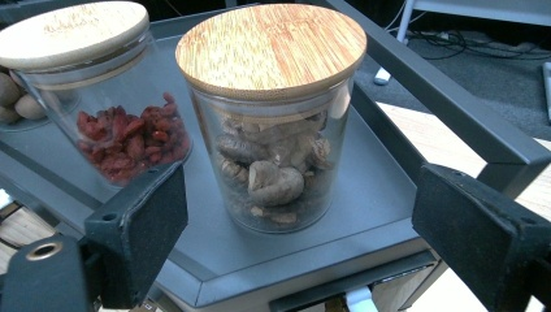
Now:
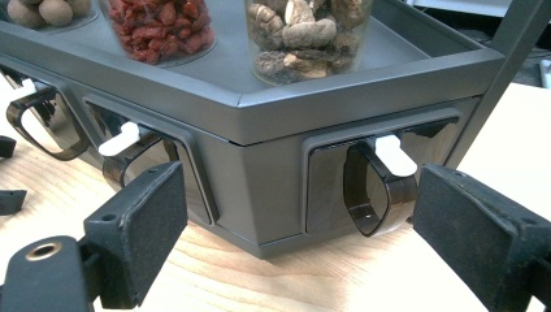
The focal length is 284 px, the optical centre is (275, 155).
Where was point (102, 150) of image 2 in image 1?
hidden
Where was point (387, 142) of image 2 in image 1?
[358, 295]
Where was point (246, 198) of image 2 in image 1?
out of view
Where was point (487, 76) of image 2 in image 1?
hidden
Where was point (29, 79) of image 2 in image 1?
[4, 189]
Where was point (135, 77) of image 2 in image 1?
hidden
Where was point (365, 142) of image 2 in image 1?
[335, 298]
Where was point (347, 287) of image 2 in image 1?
out of view
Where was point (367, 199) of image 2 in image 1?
out of view
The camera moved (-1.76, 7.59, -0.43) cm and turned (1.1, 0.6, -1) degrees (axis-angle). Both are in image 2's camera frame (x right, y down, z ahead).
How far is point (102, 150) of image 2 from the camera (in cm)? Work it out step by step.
In image 1: hidden, so can't triangulate
Estimated depth ≈ 14.5 cm
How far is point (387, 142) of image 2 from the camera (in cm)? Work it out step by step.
In image 1: (358, 295)
Lens distortion: small
Corrected for the turn = (358, 295) rotated by (-1.1, -0.6, 1) degrees = (353, 303)
Disparity in y = 303 - 142 = 161 px
Pixels from centre = 303 - 155 = 148 px
Depth = (focal length · move down - pixels from centre · move ahead) / disparity = (284 · 7.59 - 148 · (-0.43)) / 161 = (2155.56 - (-63.64)) / 161 = 2219.2 / 161 = 13.8 cm
